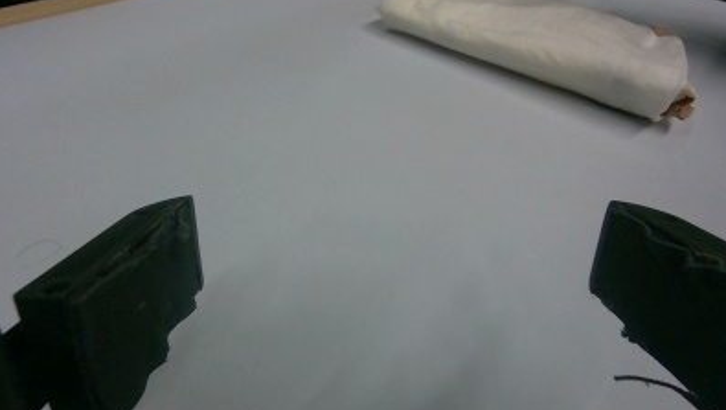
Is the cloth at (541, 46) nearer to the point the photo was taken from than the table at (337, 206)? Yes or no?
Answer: No.
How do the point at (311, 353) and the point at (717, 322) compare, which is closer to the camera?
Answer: The point at (717, 322).
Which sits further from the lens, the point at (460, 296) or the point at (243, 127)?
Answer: The point at (243, 127).
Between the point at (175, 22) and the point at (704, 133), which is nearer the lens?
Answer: The point at (704, 133).
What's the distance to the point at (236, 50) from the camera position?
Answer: 28.0 centimetres.
